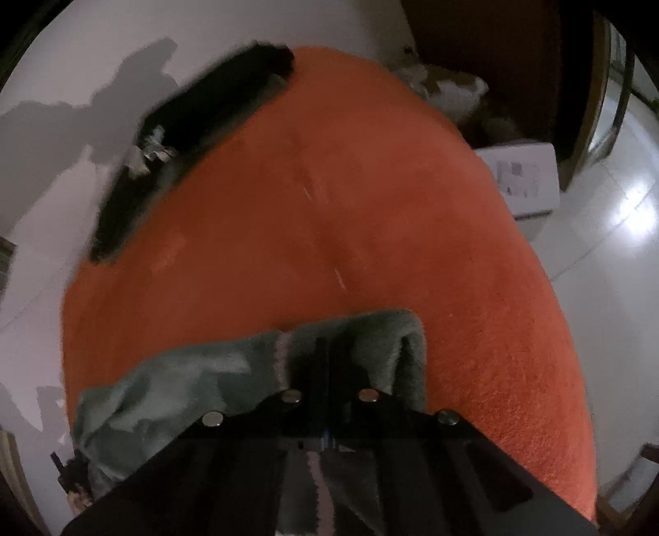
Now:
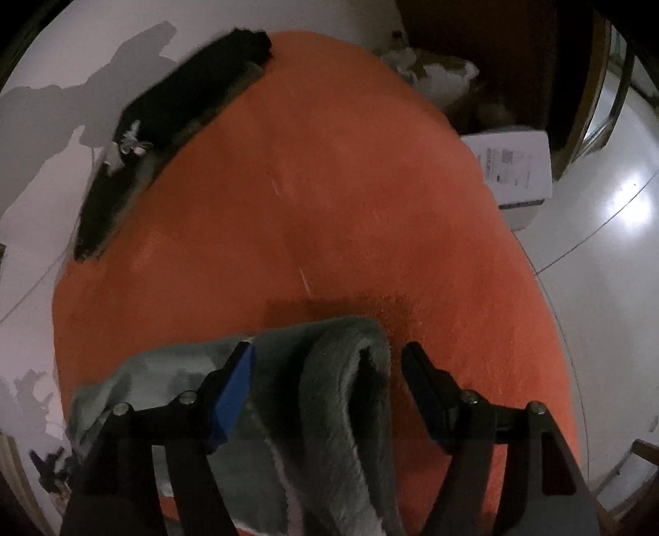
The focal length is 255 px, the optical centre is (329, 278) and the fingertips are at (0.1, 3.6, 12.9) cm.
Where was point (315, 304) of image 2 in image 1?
[347, 300]
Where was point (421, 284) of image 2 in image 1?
[446, 281]
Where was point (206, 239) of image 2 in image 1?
[234, 243]
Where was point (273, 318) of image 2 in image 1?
[306, 314]
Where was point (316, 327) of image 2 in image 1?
[355, 319]
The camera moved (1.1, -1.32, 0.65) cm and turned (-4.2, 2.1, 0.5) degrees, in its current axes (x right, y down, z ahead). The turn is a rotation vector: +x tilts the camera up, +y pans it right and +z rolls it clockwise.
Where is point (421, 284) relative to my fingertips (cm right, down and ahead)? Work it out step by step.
In image 1: (446, 281)
Lens distortion: small
Without the rotation = (446, 281) rotated by (4.2, -2.1, -0.5) degrees = (435, 261)
Disparity in y = 261 - 284 = -23 px
Pixels from centre = 261 - 278 = -17 px
Depth = (focal length · move down - pixels from centre · move ahead) / disparity = (255 · (-1.32) - (-17) · 0.65) / (-23) = (-336.6 - (-11.05)) / (-23) = -325.55 / (-23) = 14.2 cm
Right of the camera ≈ 5.4 cm
Down from the camera ≈ 0.3 cm
Offset = (right, down, depth) - fingertips = (5.4, 0.3, 14.2) - (0.1, 3.6, 12.9) = (5.3, -3.3, 1.3) cm
Is that point where the fingertips would close? no
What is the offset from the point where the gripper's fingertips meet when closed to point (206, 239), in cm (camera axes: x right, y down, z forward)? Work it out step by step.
In image 1: (234, 243)
Lens distortion: too large to triangulate
Depth ≈ 19.5 cm
Right of the camera ≈ -10.3 cm
Down from the camera ≈ -3.3 cm
Offset = (right, down, depth) - fingertips = (-10.3, -3.3, 19.5) - (0.1, 3.6, 12.9) = (-10.4, -6.9, 6.6) cm
Is that point where the fingertips would close? no
